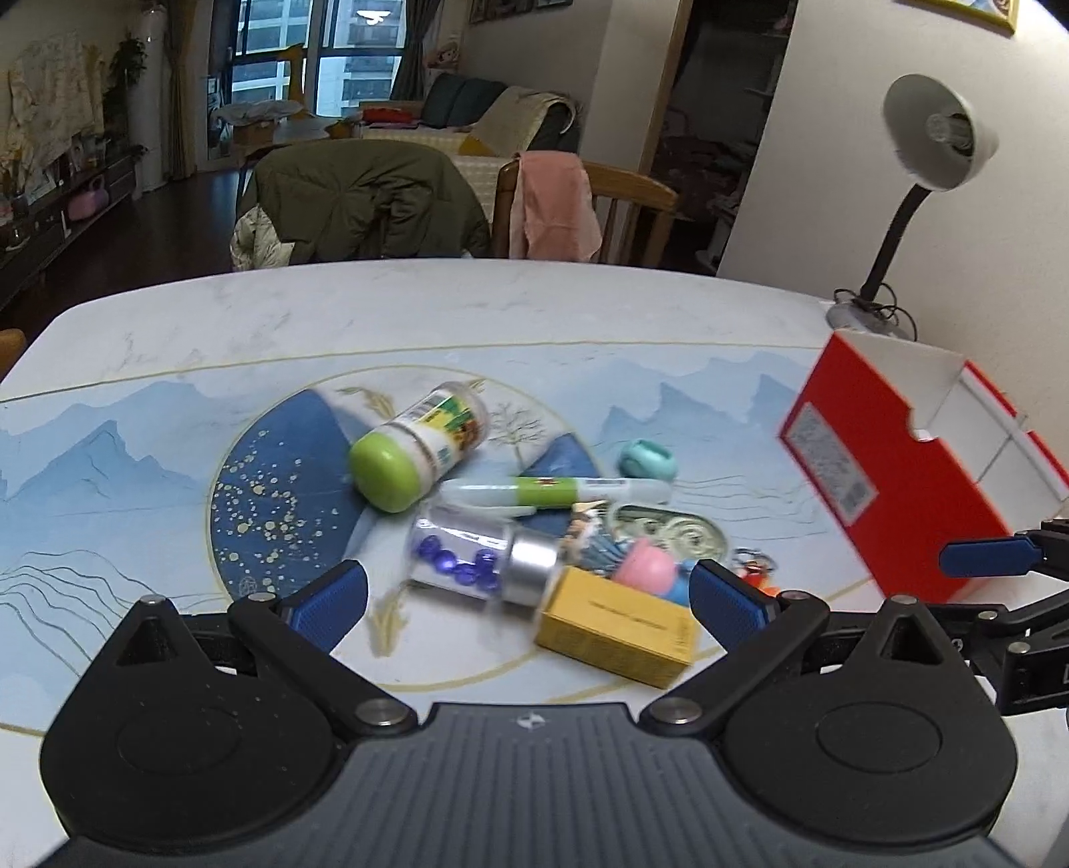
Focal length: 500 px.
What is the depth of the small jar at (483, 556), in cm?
23.5
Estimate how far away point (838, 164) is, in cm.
79.1
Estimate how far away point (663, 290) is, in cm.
57.6
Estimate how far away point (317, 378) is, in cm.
34.8
